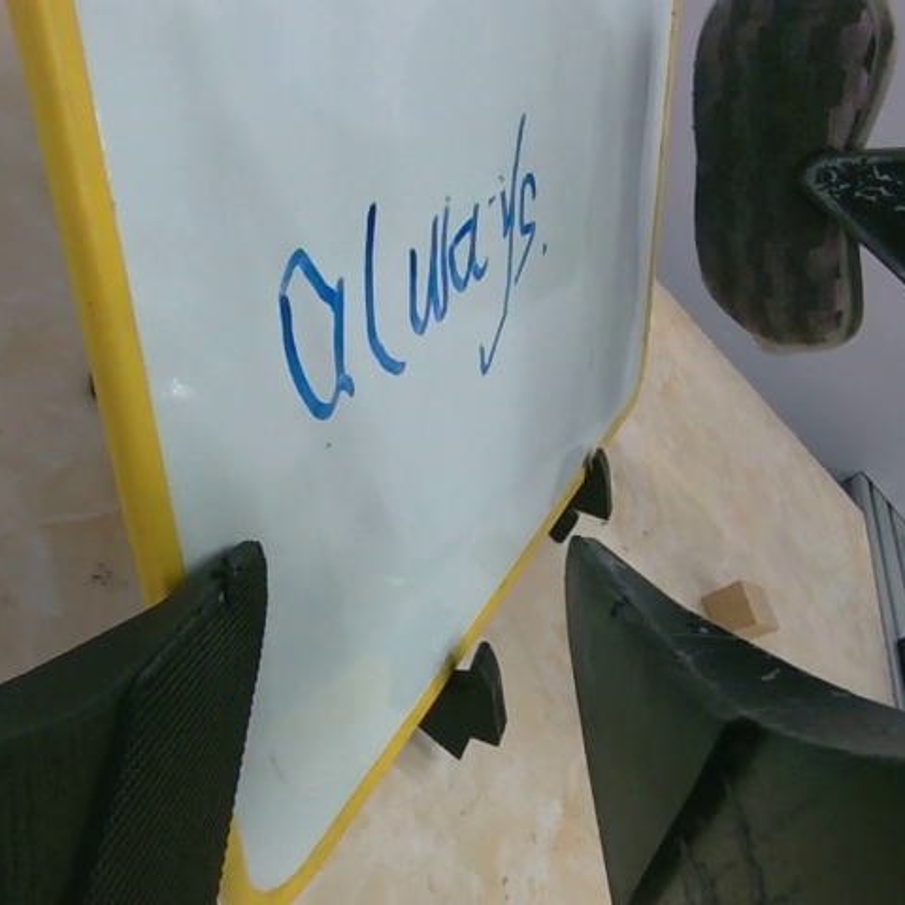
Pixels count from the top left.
forward gripper travel left to the whiteboard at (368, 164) = 6.7 cm
the whiteboard left-right offset relative to the gripper = 0.9 cm left
